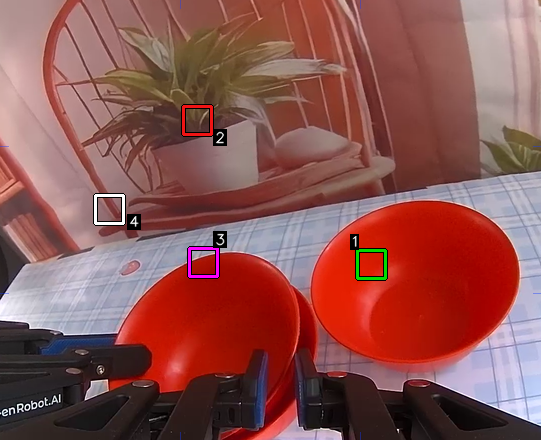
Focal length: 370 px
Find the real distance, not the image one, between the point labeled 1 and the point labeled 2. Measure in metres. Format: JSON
{"value_m": 0.300}
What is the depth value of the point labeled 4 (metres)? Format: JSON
{"value_m": 0.582}
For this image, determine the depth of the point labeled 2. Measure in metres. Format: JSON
{"value_m": 0.448}
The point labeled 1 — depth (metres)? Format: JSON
{"value_m": 0.242}
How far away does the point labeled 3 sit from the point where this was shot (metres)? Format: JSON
{"value_m": 0.202}
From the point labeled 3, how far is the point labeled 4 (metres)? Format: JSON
{"value_m": 0.446}
